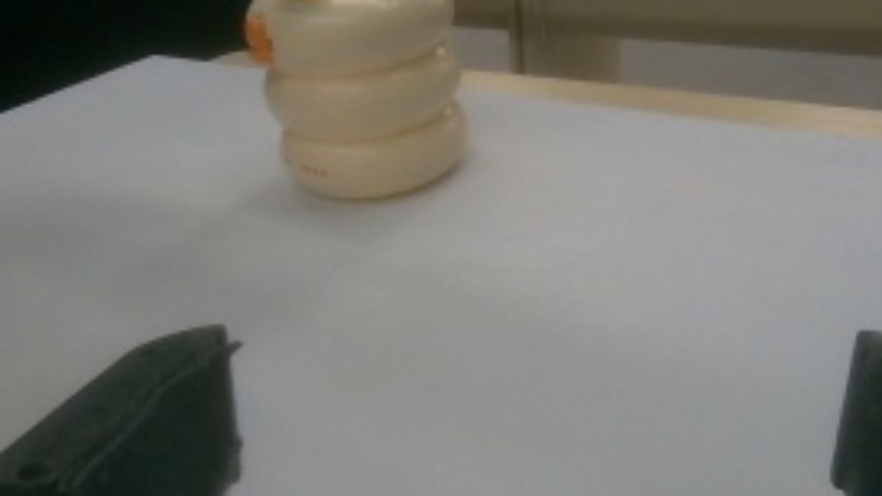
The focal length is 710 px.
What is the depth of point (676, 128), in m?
0.407
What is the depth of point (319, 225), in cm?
35.1
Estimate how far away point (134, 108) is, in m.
0.527
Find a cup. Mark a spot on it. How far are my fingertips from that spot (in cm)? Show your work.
Where the fingertips would meet: pixel (524, 365), depth ≈ 11.2 cm
Cup: pixel (348, 27), depth ≈ 31.1 cm
Forward = object depth − fingertip depth = 31.1 − 11.2 = 19.9 cm
Right of the fingertips ≈ -6.2 cm
Down from the fingertips ≈ -13.5 cm
Distance = √(forward² + right² + down²) = √(19.9² + (-6.2)² + (-13.5)²) = 24.8 cm
